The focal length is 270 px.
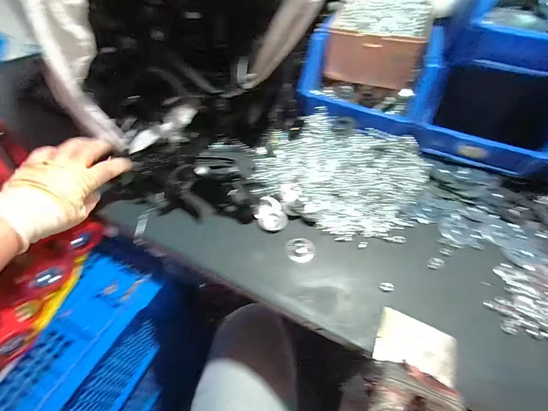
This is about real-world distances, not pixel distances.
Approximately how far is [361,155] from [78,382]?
49.4 centimetres

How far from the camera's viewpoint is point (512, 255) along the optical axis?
1.239ft

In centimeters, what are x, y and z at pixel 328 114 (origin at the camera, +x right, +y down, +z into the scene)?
(9.6, -15.9, 47.8)

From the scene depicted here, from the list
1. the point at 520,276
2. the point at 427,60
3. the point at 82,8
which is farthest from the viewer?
the point at 427,60

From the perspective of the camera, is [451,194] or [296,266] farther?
[451,194]

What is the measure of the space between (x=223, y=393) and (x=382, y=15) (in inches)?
27.10

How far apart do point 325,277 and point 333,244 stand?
5.0 cm

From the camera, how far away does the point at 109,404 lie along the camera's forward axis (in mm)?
411

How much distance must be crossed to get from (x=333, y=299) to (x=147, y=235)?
0.260 metres

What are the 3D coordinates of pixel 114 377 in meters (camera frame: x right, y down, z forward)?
(-0.237, 0.256, 0.408)

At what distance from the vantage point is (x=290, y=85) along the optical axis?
1.566 ft

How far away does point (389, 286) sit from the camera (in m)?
0.333

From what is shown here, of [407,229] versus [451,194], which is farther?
[451,194]

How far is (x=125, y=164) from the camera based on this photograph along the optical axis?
0.384m

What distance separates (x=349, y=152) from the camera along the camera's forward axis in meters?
0.455

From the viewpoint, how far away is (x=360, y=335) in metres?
0.299

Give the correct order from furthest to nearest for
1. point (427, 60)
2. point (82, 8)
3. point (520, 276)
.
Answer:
point (427, 60) → point (520, 276) → point (82, 8)

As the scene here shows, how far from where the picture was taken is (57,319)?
1.235 feet

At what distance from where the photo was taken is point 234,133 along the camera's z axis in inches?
19.68

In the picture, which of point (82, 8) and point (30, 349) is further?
point (30, 349)

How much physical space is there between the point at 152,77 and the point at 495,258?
571 mm

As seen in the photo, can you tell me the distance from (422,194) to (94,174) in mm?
468

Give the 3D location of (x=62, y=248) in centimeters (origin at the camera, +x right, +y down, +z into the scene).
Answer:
(-29.2, 5.9, 37.8)
